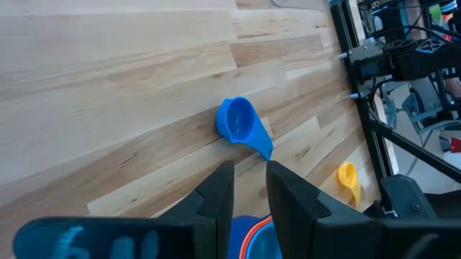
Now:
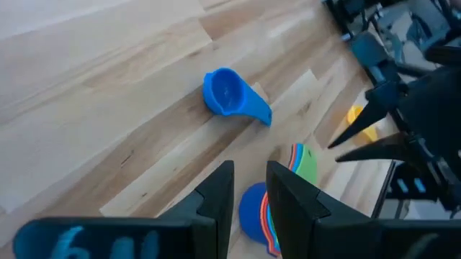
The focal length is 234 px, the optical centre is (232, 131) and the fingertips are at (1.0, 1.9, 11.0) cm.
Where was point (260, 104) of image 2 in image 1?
[265, 139]
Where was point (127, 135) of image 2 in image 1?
[135, 137]
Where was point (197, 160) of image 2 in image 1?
[193, 177]
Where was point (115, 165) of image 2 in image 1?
[115, 164]
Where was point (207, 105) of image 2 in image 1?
[217, 128]
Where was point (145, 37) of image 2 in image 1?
[178, 48]
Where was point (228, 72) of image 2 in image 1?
[245, 102]
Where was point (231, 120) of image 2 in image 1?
[234, 147]
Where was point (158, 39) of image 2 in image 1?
[188, 53]
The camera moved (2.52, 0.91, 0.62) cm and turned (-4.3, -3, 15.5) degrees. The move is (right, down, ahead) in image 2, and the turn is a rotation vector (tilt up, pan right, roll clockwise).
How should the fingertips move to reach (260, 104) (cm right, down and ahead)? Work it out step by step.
In image 1: (265, 139)
Lens distortion: small
With the camera's turn undone = (265, 139) rotated by (4.3, 3, -15.5) degrees = (276, 111)
Disparity in x = 276 − 260 = 16 px
Pixels from centre = 276 − 232 = 44 px
Depth = (focal length × move right − pixels from centre × move ahead) ÷ disparity = (234 × 2.52 − 44 × 0.62) ÷ 16 = (589.68 − 27.28) ÷ 16 = 562.4 ÷ 16 = 35.1 cm
Right of the camera = (x − centre x) × depth ÷ focal length = (260 − 232) × 35.1 ÷ 234 = 4.2 cm
Down from the camera = (y − centre y) × depth ÷ focal length = (104 − 131) × 35.1 ÷ 234 = -4.0 cm
From the fingertips = (right, down, depth) − fingertips = (4.2, -4.0, 35.1) − (1.0, 1.9, 11.0) = (3.2, -5.9, 24.1) cm
Is that point where the fingertips would close? no
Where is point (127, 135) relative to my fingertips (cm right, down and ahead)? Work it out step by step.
In image 1: (135, 137)
Lens distortion: small
With the camera's turn undone = (135, 137) rotated by (4.3, 3, -15.5) degrees = (152, 143)
Disparity in x = 152 − 127 = 25 px
Pixels from centre = 152 − 232 = -80 px
Depth = (focal length × move right − pixels from centre × move ahead) ÷ disparity = (234 × 2.52 − (-80) × 0.62) ÷ 25 = (589.68 − (-49.6)) ÷ 25 = 639.28 ÷ 25 = 25.6 cm
Right of the camera = (x − centre x) × depth ÷ focal length = (127 − 232) × 25.6 ÷ 234 = -11.5 cm
Down from the camera = (y − centre y) × depth ÷ focal length = (135 − 131) × 25.6 ÷ 234 = 0.4 cm
From the fingertips = (right, down, depth) − fingertips = (-11.5, 0.4, 25.6) − (1.0, 1.9, 11.0) = (-12.5, -1.5, 14.6) cm
Is that point where the fingertips would close? no
